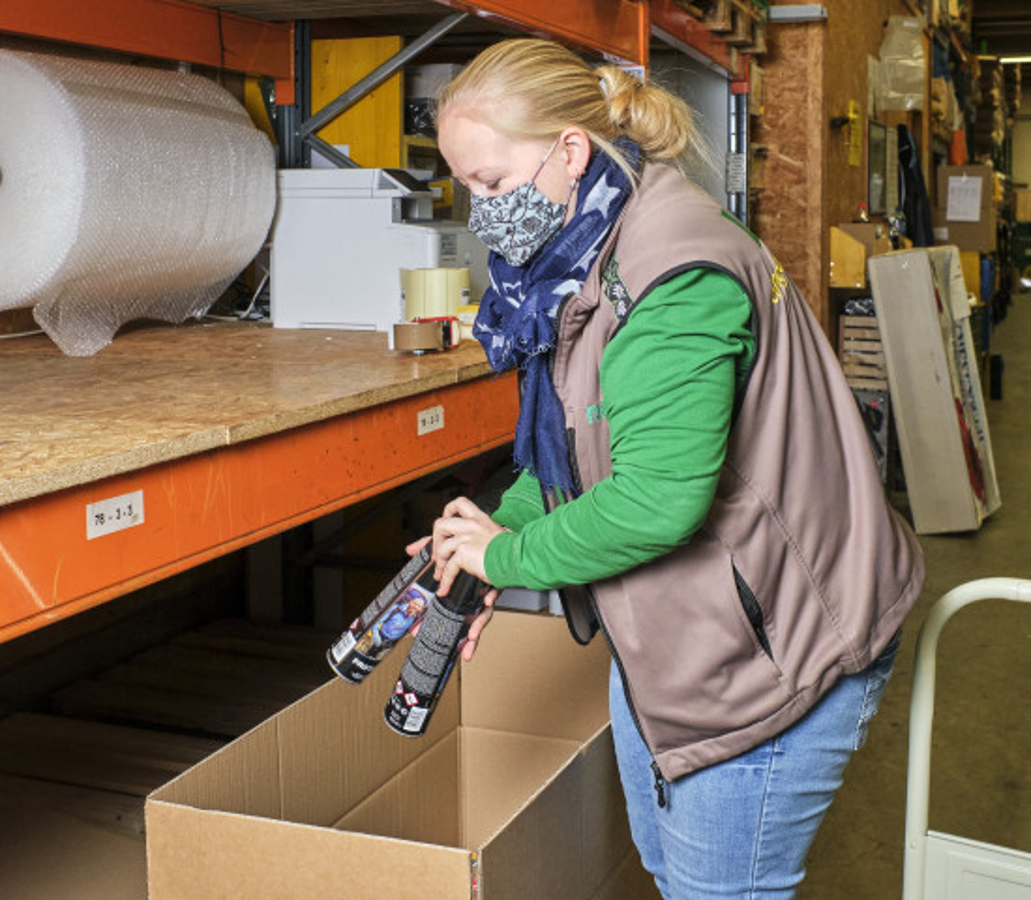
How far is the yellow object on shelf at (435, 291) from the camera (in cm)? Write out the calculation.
Endpoints: (400, 293), (470, 293)
Real size: about 17.7 cm
Size in the image = 470 - 400 = 70 px
Focal length: about 1310 px
Depth = focal length * real size / size in the image = 1310 * 17.7 / 70 = 331.2 cm
